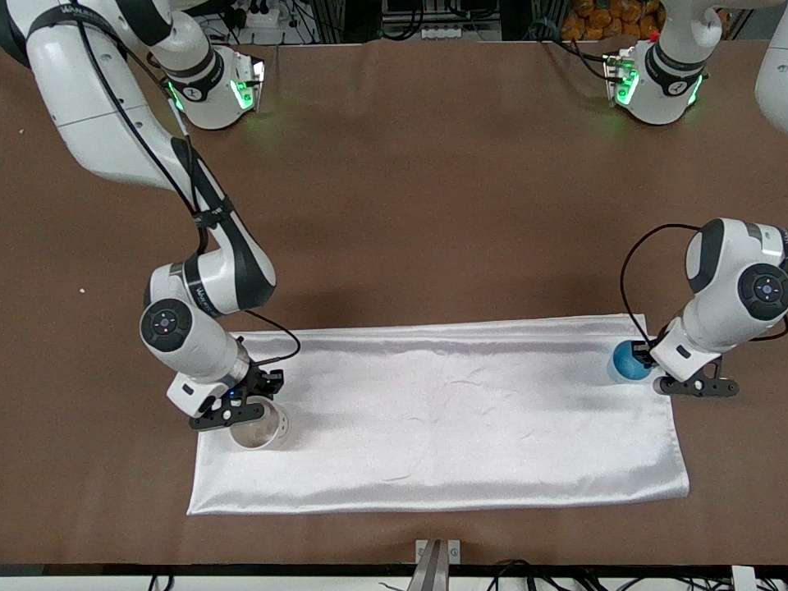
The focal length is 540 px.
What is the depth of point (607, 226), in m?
1.165
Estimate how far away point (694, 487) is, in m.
0.964
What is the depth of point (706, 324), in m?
0.720
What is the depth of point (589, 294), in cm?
111.8
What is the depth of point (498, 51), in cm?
132.3
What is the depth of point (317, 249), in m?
1.164
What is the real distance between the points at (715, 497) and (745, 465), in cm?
8.4
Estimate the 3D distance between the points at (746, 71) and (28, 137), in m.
1.727
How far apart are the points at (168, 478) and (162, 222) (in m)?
0.545
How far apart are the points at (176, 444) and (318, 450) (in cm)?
27.8
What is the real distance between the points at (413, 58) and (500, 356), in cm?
76.2
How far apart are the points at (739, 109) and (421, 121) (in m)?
0.747
